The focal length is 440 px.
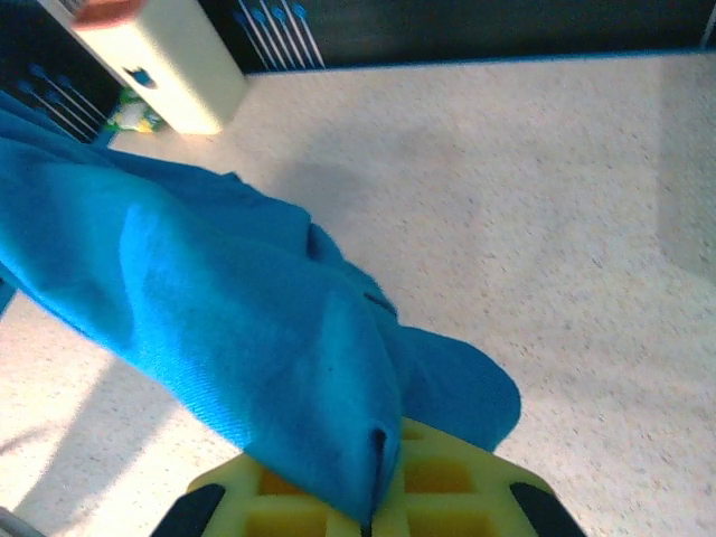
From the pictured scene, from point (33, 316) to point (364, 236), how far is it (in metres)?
0.528

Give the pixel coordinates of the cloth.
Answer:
[225,324]

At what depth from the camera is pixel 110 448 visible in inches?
19.92

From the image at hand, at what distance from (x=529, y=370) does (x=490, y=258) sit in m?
0.120

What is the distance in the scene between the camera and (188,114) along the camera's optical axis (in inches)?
26.61

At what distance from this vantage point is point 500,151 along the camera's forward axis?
0.508 metres

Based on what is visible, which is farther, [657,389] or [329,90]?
[329,90]

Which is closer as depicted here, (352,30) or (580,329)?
(580,329)

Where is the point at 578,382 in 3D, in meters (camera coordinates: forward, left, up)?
(0.378, -0.190, -0.095)

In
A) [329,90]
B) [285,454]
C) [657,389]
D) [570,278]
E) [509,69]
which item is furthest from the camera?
[329,90]

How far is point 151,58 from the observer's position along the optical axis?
579mm

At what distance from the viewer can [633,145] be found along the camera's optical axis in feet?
1.496

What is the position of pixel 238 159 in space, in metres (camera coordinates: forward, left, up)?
(0.655, 0.181, 0.170)

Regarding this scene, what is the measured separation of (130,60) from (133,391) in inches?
17.36

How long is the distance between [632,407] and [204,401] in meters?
0.385

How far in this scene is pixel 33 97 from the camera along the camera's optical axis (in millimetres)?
731

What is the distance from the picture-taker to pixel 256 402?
0.254 feet

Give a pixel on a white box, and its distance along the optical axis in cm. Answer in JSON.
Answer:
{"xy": [169, 57], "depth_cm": 58.6}

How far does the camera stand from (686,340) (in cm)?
36.4
